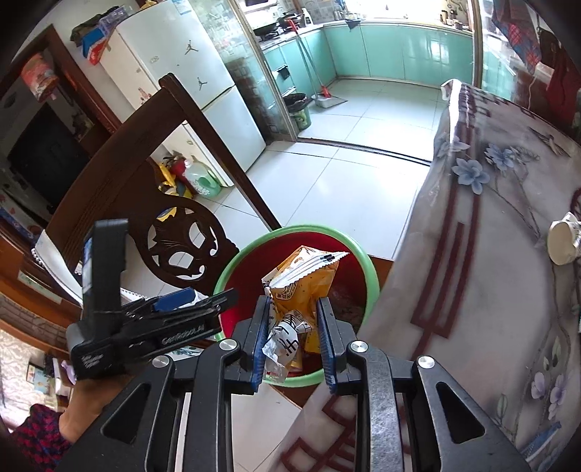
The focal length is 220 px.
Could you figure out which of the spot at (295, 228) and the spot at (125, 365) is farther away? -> The spot at (295, 228)
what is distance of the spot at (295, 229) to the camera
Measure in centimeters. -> Roughly 36.8 cm
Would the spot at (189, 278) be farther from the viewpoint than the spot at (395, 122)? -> No
